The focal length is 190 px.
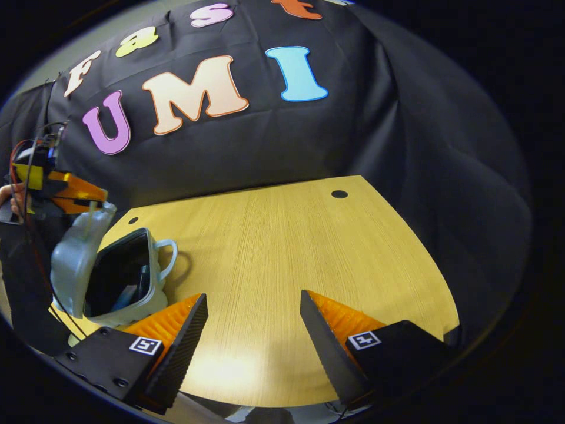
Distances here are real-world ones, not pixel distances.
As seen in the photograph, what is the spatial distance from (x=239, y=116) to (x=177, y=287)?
63.2 cm

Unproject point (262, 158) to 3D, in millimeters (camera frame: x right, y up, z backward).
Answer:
(-70, 227, -674)

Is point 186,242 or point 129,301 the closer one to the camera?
point 129,301

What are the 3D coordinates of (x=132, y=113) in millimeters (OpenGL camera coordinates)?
(-567, 466, -466)

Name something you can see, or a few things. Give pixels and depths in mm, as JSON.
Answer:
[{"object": "wooden table", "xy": [275, 265], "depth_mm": 403}]

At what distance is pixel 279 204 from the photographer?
62.3 cm

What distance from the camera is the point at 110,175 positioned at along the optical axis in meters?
0.600

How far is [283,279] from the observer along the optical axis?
36.6 cm

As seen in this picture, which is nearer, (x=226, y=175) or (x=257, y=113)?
(x=257, y=113)

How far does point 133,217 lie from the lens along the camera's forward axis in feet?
2.276

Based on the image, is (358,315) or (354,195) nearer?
(358,315)

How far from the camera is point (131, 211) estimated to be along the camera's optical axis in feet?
2.446

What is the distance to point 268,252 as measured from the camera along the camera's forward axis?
0.440 m

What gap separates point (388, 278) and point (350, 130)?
0.597m

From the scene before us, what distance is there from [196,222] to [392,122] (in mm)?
907

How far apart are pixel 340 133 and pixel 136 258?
851 mm

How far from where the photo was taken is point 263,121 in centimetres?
59.1

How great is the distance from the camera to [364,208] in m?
0.535
